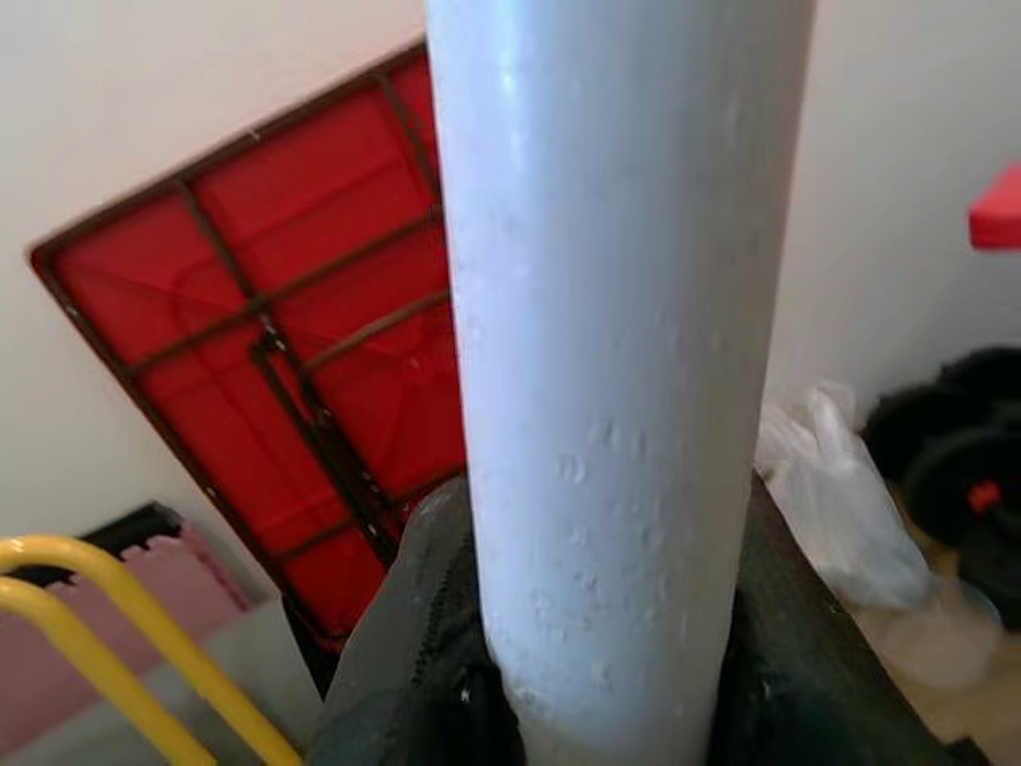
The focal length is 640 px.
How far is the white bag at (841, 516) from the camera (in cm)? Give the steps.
Real size ~ 28.7 cm
Opposite edges: (802, 424), (881, 607)
Apparent size = sqrt((881 - 802)**2 + (607 - 424)**2) = 199 px
Depth = focal length * real size / apparent size = 640 * 28.7 / 199 = 92.3 cm
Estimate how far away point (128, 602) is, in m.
0.830
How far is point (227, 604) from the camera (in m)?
1.102
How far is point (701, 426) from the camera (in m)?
0.060
